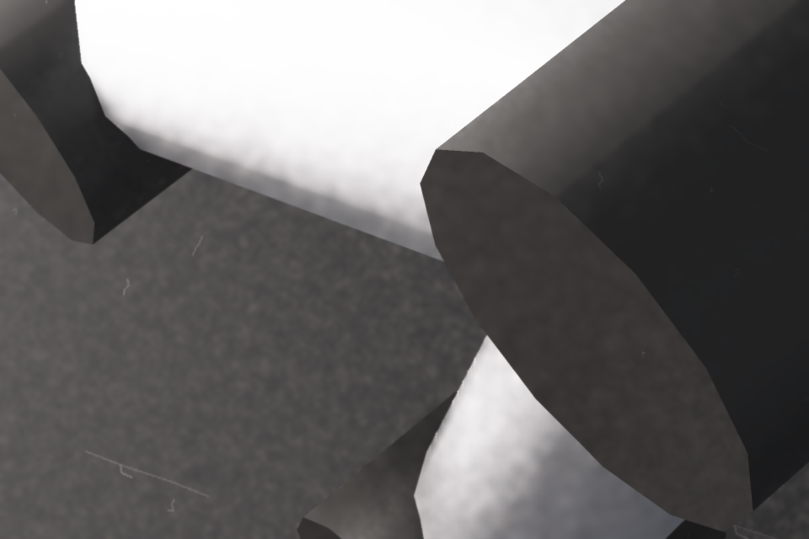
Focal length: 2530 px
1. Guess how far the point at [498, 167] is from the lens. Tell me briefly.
The depth is 17.0 in.
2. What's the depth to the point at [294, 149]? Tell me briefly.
Estimated at 21.8 in.
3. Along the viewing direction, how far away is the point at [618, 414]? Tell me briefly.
18.3 in from the camera.
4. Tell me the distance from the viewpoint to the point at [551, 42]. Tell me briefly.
Approximately 19.0 in.
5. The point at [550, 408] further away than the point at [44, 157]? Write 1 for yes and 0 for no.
0
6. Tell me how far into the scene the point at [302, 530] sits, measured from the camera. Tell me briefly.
Its depth is about 29.6 in.
